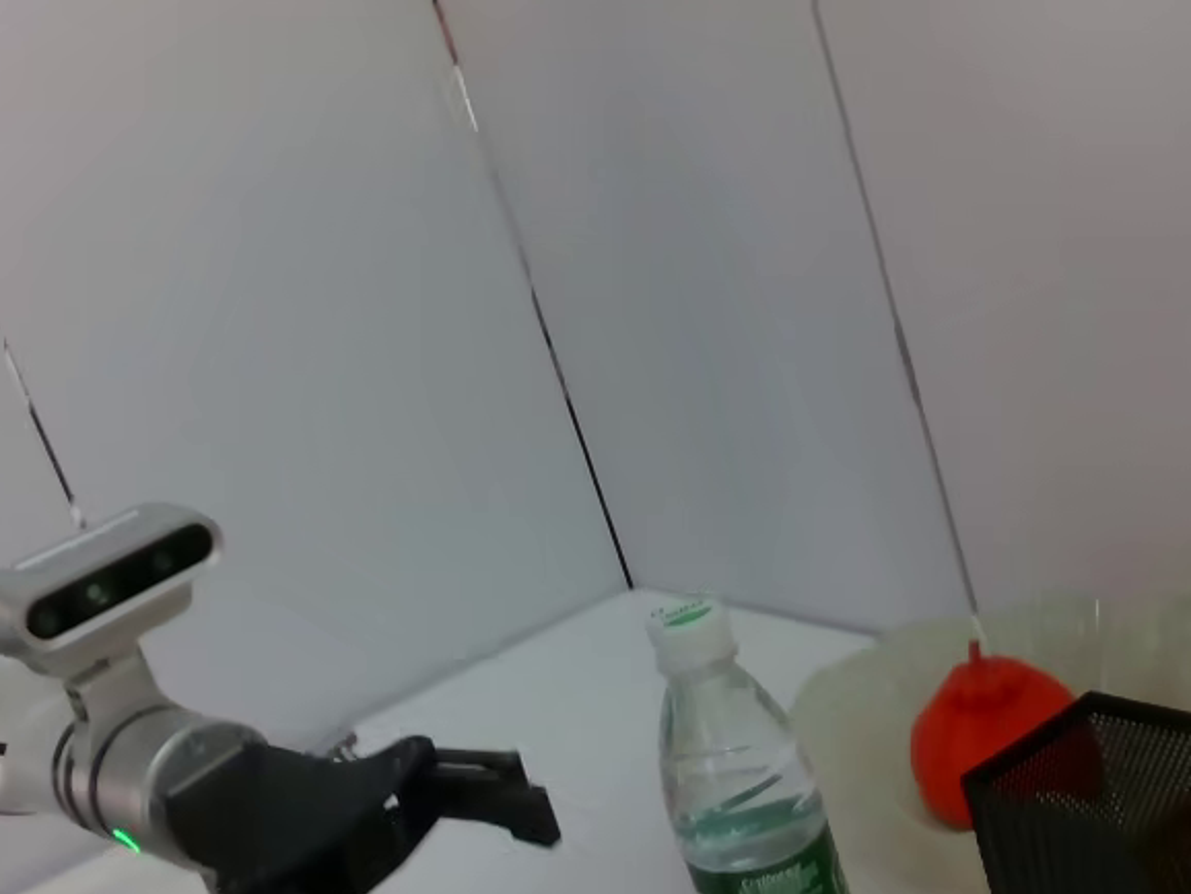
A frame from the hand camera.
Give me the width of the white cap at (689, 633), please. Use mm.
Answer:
30
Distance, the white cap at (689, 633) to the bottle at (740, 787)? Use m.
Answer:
0.062
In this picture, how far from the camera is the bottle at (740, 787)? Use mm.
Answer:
472
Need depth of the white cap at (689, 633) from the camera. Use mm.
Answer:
470
